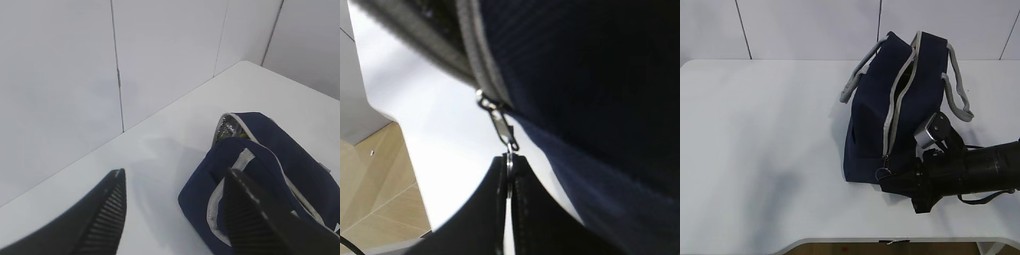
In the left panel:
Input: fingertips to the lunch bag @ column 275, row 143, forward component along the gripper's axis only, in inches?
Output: Something like 10.9 in.
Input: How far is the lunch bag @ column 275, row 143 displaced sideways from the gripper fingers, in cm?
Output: Approximately 16.5 cm right.
